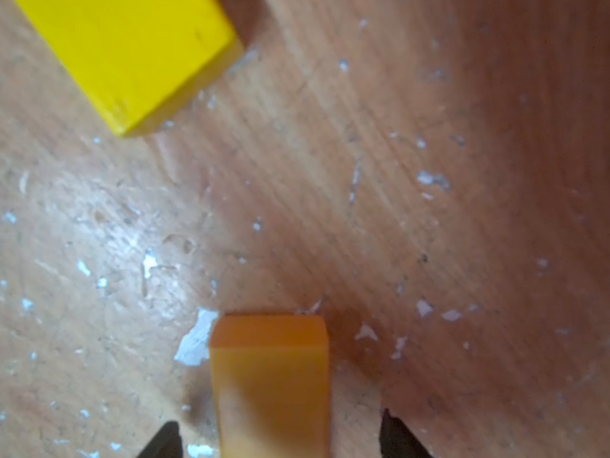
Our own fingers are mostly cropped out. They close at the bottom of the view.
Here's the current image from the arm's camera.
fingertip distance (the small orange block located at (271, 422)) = 17 millimeters
